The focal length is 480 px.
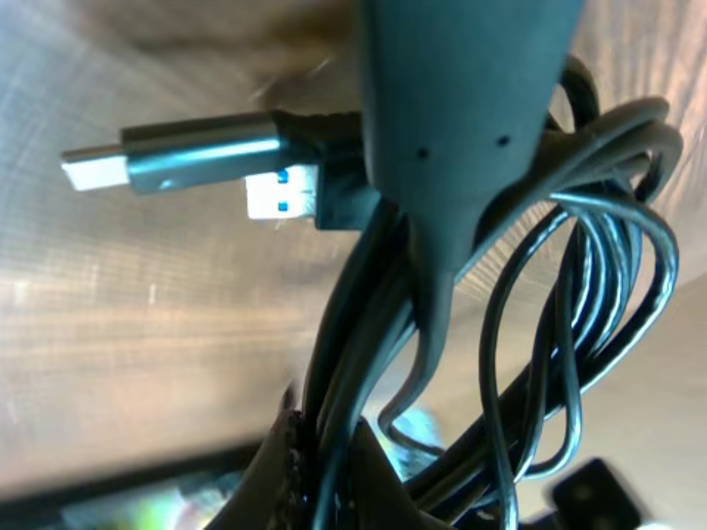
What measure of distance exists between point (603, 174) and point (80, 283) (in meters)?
0.12

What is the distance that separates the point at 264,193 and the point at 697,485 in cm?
90.0

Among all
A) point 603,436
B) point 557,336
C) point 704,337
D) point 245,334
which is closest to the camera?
point 557,336

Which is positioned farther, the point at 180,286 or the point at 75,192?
the point at 180,286

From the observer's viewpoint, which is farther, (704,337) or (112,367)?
(704,337)

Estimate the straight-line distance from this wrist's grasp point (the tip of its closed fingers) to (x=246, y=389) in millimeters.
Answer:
179

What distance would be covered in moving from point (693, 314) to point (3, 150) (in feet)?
2.99

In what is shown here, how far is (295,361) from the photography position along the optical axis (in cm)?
24.9

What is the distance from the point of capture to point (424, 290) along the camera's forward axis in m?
0.08

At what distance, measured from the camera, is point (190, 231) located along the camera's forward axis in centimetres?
11.2

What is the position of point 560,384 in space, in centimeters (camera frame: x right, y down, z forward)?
(5.3, 3.1, 12.5)

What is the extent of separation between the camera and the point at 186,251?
11.8 cm

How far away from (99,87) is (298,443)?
0.06 metres

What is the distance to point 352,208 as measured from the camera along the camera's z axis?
0.267 ft

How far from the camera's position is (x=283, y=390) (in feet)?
1.00

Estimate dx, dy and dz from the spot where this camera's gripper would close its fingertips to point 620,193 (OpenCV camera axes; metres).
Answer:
(0.060, -0.048, 0.004)

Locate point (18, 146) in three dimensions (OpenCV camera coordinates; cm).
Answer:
(-5.3, -1.9, 7.3)

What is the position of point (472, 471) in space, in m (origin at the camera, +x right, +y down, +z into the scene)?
(0.032, 0.056, 0.131)

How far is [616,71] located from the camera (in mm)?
128

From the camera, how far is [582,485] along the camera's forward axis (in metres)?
0.28

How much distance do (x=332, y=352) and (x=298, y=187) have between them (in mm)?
29

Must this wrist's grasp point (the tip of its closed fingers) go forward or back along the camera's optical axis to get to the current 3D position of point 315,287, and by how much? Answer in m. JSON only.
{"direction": "forward", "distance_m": 0.078}

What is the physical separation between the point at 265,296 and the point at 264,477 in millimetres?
101

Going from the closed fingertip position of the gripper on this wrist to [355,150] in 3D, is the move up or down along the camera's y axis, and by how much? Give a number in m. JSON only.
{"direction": "up", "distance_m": 0.052}

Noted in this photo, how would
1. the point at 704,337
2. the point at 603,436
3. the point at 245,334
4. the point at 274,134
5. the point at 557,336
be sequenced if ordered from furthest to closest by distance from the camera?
the point at 603,436
the point at 704,337
the point at 245,334
the point at 557,336
the point at 274,134

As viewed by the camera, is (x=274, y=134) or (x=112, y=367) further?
(x=112, y=367)

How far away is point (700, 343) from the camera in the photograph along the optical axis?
754 millimetres
